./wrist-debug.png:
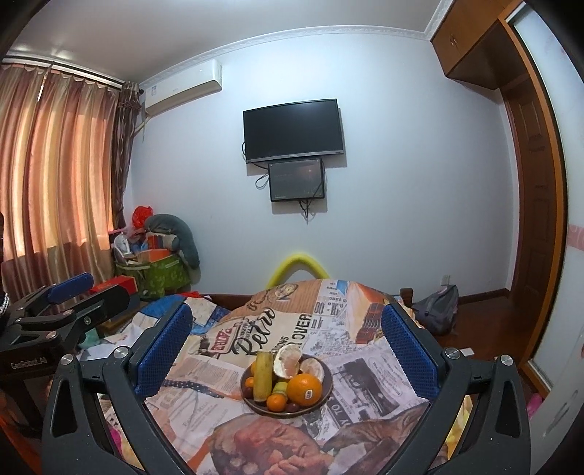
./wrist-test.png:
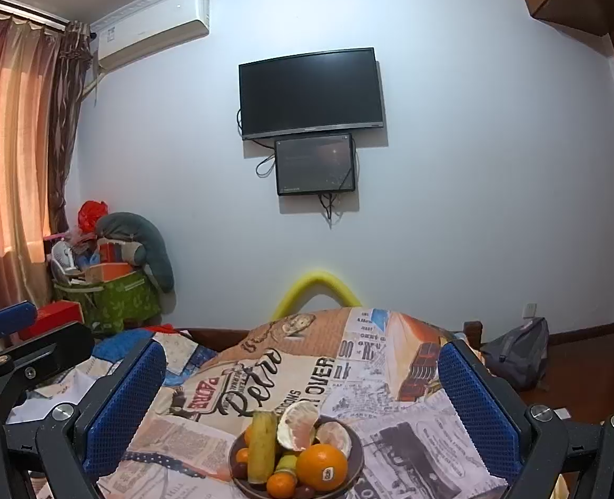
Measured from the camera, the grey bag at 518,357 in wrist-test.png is 123.4 cm away.
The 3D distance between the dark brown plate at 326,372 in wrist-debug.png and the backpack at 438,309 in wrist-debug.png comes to 126.9 cm.
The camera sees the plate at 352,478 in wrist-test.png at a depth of 34.8 cm.
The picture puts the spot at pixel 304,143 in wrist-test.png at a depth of 155.4 cm.
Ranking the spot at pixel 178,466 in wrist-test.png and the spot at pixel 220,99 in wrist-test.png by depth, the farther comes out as the spot at pixel 220,99 in wrist-test.png.
